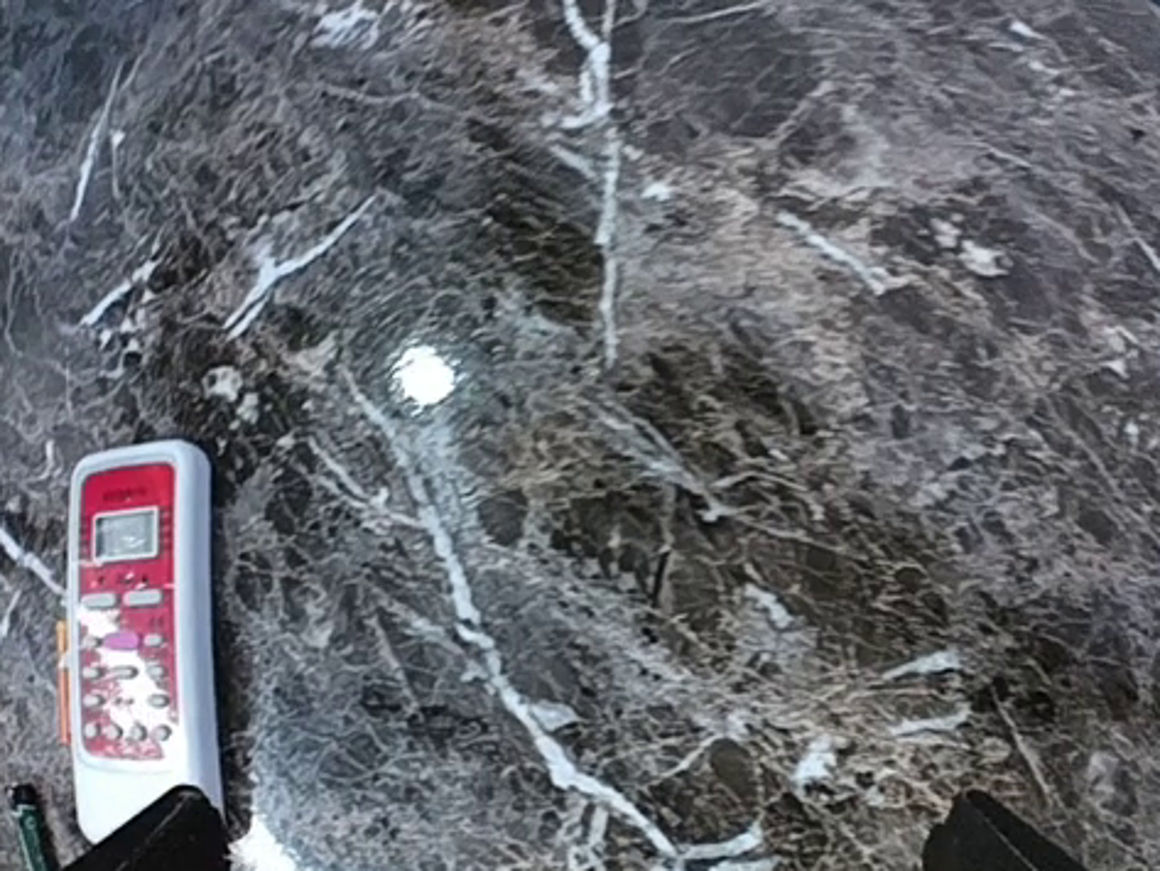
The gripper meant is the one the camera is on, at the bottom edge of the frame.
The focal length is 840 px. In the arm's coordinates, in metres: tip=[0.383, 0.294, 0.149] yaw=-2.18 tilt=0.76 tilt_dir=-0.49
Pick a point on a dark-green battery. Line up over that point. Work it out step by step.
Dark-green battery: pixel (28, 830)
Spot straight below the gripper: (641, 756)
Gap right in the picture ≈ -0.216 m
Gap up in the picture ≈ -0.046 m
Picture right, in the arm's axes = (cos(yaw), sin(yaw)) = (cos(-2.18), sin(-2.18)) = (-0.572, -0.820)
Picture up, in the arm's axes = (-sin(yaw), cos(yaw)) = (0.820, -0.572)
Move = gap right × picture right + gap up × picture up = -0.216 × (-0.572, -0.820) + (-0.046) × (0.820, -0.572) = (0.086, 0.203) m
Goal = tip + move = (0.383, 0.294) + (0.086, 0.203) = (0.469, 0.497) m
Distance to move = √(0.086² + 0.203²) = 0.220 m
Already lined up (within 0.02 m)? 0.220 ≥ 0.02, so no
